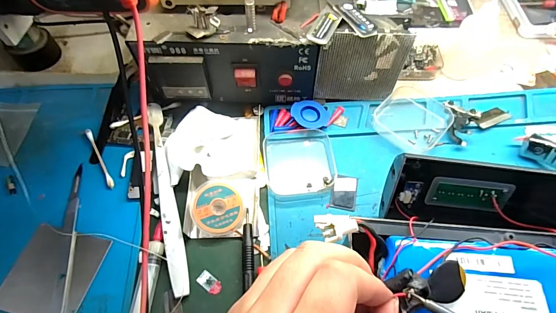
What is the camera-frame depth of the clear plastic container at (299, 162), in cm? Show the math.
Edges: (264, 163), (335, 163)
Actual size parallel to the image plane ≈ 6.6 cm
Size in the image = 335 - 264 = 71 px
Focal length ≈ 330 px
Distance = focal length × actual size / size in the image = 330 × 6.6 / 71 = 30.7 cm
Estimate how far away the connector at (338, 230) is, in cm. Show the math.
Edges: (315, 227), (358, 227)
Actual size parallel to the image plane ≈ 2.7 cm
Size in the image = 358 - 315 = 43 px
Distance = focal length × actual size / size in the image = 330 × 2.7 / 43 = 20.7 cm
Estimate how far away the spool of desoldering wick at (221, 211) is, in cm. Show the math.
Edges: (190, 209), (245, 209)
Actual size parallel to the image plane ≈ 4.6 cm
Size in the image = 245 - 190 = 55 px
Distance = focal length × actual size / size in the image = 330 × 4.6 / 55 = 27.6 cm
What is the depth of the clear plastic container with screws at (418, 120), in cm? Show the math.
Edges: (382, 101), (438, 143)
Actual size parallel to the image plane ≈ 6.9 cm
Size in the image = √((438 - 382)² + (143 - 101)²) = 70 px
Distance = focal length × actual size / size in the image = 330 × 6.9 / 70 = 32.5 cm
